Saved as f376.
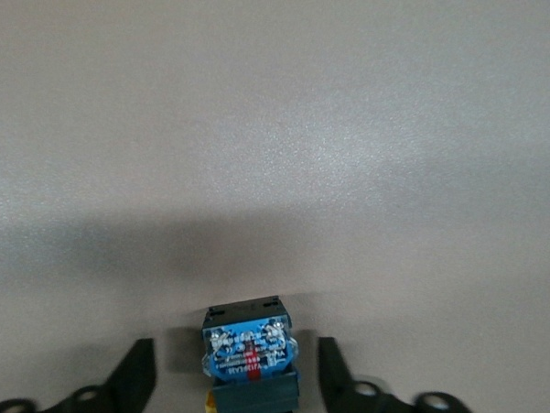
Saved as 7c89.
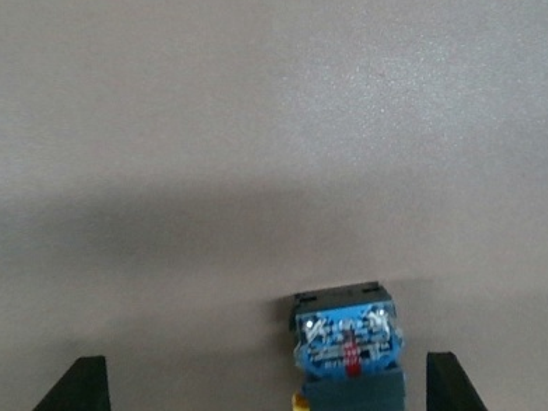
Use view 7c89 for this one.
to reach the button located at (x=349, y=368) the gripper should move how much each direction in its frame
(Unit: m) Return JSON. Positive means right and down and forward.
{"right_m": 0.026, "down_m": 0.009, "forward_m": 0.014}
